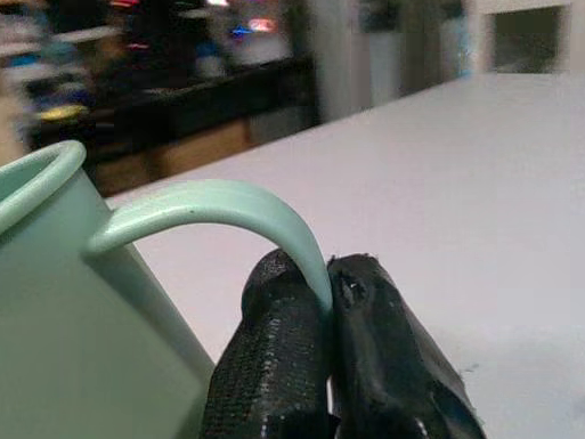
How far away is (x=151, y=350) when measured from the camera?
0.301 ft

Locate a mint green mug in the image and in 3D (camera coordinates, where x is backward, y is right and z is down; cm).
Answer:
[27,336], at (-7.2, -4.2, 1.9)

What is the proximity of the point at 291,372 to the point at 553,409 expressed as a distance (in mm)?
239

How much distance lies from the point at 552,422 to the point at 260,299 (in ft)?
0.754

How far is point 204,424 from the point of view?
0.203 ft

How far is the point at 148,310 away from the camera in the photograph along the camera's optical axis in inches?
3.64

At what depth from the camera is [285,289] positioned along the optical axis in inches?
2.94

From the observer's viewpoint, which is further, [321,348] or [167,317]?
[167,317]

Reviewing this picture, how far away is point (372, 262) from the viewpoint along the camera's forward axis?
0.081 m

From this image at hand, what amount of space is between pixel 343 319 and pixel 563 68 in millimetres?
1377

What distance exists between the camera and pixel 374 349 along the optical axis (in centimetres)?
6.4

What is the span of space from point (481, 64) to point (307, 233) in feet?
4.734

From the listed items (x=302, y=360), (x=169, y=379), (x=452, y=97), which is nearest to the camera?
(x=302, y=360)

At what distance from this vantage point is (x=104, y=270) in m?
0.083

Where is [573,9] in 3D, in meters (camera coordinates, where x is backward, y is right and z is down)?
(-1.131, 0.665, -0.498)

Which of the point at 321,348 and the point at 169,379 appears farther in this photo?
the point at 169,379

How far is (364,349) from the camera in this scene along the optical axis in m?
0.065

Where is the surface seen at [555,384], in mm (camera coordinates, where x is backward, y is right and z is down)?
(-255, 145, 91)
